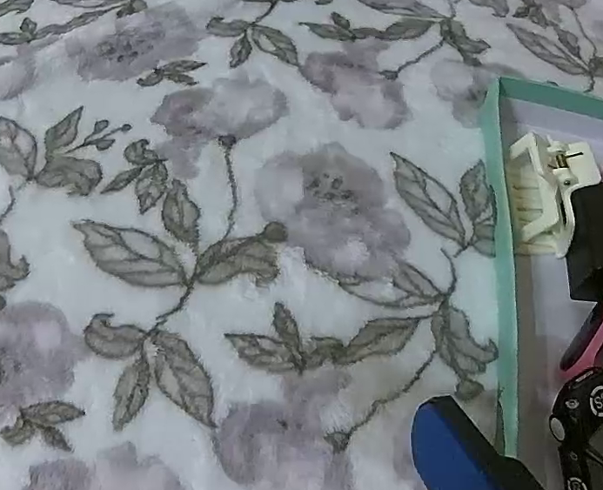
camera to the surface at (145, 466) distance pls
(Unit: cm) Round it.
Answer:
19
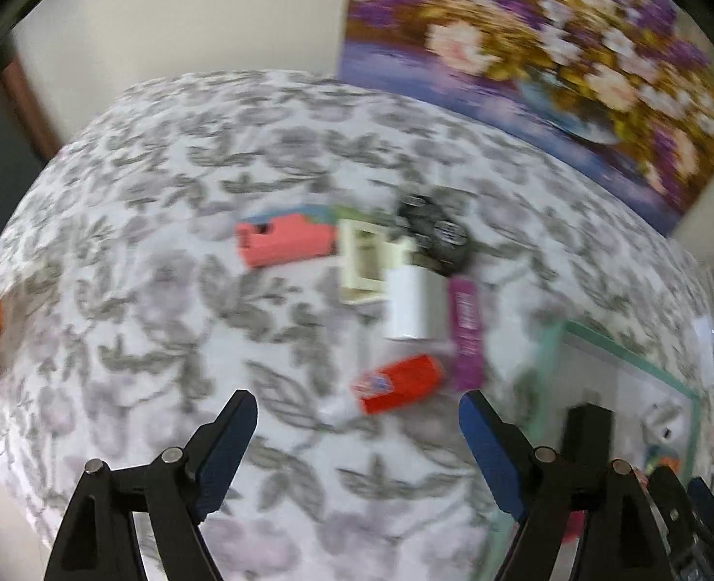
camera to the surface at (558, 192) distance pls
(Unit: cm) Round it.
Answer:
28
